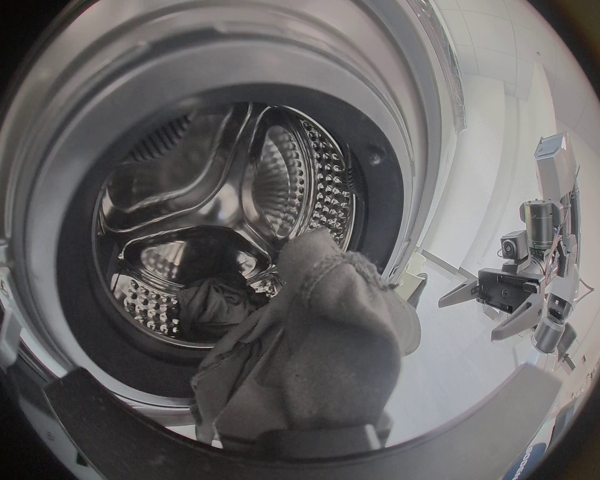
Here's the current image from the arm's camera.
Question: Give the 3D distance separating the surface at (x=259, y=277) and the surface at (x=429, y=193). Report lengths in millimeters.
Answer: 437 millimeters

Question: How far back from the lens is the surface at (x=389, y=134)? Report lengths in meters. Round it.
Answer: 0.08 meters

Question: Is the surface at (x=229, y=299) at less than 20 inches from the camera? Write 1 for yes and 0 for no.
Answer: 1

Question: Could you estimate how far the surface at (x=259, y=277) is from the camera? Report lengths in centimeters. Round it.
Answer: 46 centimeters

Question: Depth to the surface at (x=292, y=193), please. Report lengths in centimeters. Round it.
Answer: 42 centimeters

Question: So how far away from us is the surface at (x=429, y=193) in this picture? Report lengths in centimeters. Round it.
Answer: 18 centimeters

